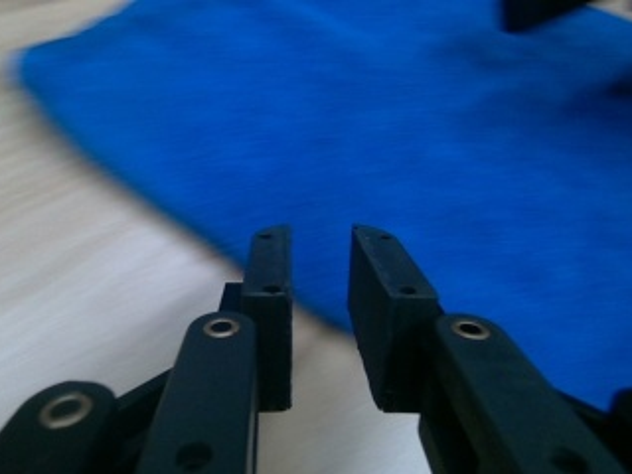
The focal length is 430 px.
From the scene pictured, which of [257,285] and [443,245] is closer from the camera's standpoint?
[257,285]

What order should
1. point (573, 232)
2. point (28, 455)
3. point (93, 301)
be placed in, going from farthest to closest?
1. point (573, 232)
2. point (93, 301)
3. point (28, 455)

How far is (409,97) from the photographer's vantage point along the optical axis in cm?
19.4

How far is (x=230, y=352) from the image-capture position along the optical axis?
63 millimetres

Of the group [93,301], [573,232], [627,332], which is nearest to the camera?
[93,301]

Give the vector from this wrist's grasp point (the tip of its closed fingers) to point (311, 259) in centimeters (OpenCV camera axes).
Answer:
(-0.1, 0.0, 2.3)

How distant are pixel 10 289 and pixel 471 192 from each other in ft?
0.534

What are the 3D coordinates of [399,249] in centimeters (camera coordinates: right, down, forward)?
(1.7, 0.3, 9.2)

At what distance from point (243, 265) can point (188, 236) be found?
0.022 metres

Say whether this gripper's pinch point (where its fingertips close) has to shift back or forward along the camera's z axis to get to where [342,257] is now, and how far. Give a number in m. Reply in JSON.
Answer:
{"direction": "forward", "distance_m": 0.027}

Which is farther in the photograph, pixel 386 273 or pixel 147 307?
pixel 147 307

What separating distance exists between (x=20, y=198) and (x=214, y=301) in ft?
0.242

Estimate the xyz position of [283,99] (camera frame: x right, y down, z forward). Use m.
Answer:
(-0.014, -0.057, 0.178)

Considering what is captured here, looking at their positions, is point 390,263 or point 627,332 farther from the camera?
point 627,332

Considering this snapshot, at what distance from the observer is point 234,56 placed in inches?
7.23

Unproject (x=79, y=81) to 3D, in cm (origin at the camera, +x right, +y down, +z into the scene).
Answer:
(-9.3, -6.1, 16.0)

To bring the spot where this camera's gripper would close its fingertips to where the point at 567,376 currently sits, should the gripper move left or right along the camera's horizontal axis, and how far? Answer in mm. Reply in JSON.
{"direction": "right", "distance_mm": 72}

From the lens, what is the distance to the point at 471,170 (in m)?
0.178

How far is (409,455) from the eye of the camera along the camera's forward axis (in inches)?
4.87

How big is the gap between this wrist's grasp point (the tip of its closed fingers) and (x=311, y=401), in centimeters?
4.2

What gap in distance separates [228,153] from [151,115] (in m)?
0.034

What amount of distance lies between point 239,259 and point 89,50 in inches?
4.41

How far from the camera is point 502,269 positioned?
15.7 cm

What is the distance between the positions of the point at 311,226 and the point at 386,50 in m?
0.112

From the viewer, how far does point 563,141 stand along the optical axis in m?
0.197

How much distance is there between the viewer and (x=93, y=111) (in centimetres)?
15.6

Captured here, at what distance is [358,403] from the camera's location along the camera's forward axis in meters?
0.127
